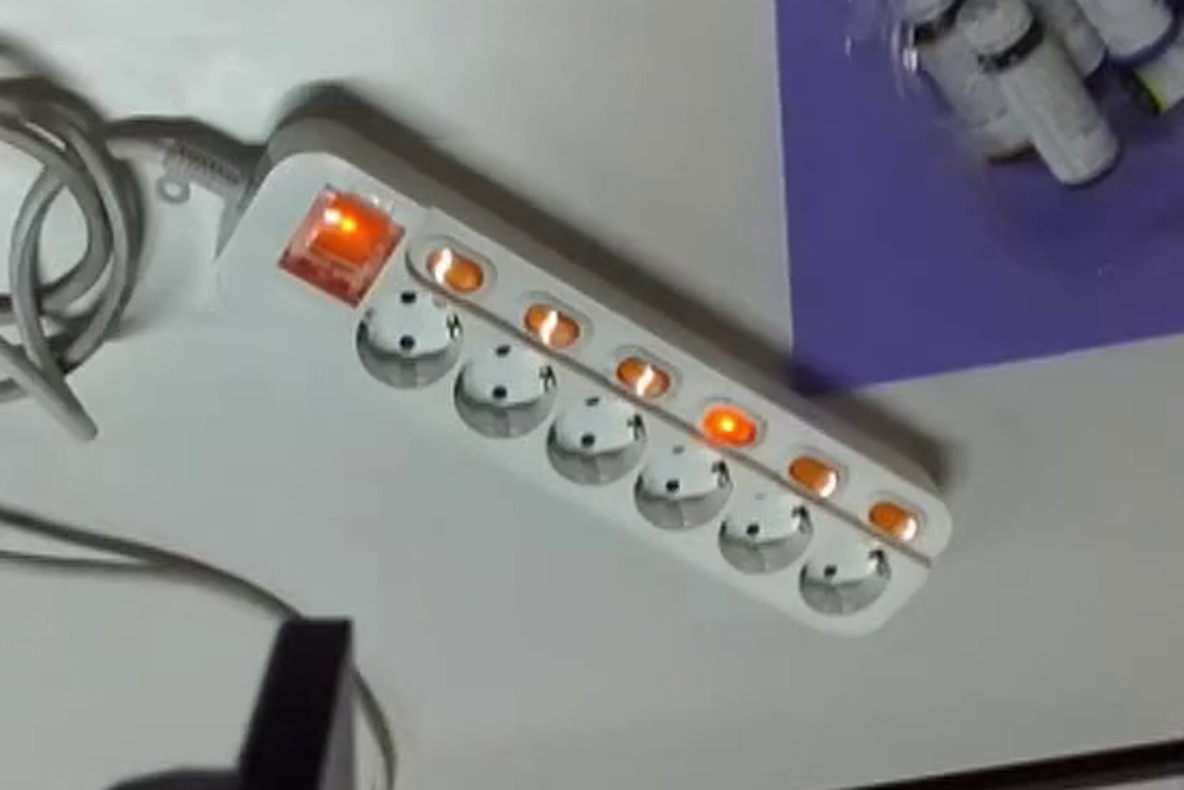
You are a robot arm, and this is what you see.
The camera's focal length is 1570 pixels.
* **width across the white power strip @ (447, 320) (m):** 0.08
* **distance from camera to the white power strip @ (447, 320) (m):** 0.58
